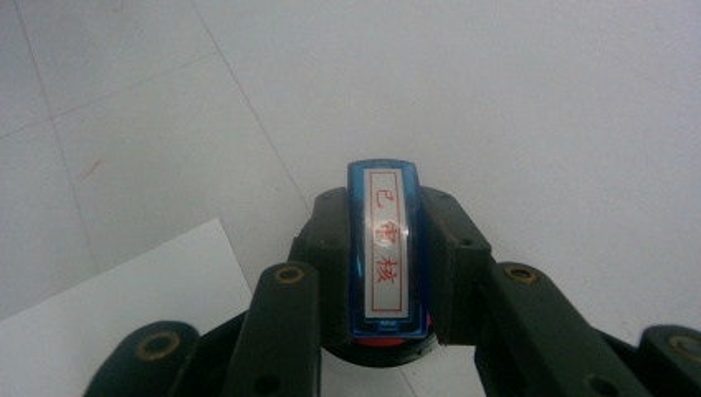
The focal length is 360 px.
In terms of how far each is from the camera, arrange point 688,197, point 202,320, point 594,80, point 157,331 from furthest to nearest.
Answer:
point 594,80
point 688,197
point 202,320
point 157,331

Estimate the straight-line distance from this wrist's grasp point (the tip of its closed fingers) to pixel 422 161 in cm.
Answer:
7.2

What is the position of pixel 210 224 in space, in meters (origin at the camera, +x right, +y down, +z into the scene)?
(-0.063, 0.012, 0.162)

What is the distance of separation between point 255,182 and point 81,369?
0.327 feet

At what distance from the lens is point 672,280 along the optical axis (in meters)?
0.153

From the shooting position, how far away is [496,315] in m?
0.065

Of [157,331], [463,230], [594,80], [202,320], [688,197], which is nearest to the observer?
[157,331]

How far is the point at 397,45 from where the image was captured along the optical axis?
204 millimetres

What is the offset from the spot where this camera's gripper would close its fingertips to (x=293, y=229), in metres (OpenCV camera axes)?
(-0.034, 0.007, 0.049)

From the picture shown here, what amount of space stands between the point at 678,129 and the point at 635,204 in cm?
5.5

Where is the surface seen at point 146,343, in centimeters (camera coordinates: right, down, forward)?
(-3.3, 2.4, 5.8)

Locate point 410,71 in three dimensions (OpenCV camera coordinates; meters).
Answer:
(0.034, -0.069, 0.197)

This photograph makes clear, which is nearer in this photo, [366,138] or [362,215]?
[362,215]

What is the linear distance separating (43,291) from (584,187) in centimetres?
24.5

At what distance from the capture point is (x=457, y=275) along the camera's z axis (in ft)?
0.248

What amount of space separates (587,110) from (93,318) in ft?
0.829

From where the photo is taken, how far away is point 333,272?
0.077 m

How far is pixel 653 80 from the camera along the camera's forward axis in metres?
0.197

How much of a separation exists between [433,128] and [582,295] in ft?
0.327

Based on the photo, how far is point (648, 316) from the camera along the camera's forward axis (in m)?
0.147

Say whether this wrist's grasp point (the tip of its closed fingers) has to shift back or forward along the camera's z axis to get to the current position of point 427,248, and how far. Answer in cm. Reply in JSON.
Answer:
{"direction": "back", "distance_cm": 2.3}

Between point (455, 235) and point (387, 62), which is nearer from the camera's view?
point (455, 235)

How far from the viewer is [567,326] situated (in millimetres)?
57

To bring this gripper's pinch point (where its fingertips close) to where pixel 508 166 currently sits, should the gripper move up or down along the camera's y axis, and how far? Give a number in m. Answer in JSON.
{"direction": "up", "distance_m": 0.022}

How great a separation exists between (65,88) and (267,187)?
12.7 centimetres

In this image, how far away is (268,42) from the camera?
0.204 m

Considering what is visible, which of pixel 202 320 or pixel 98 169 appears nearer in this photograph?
pixel 202 320
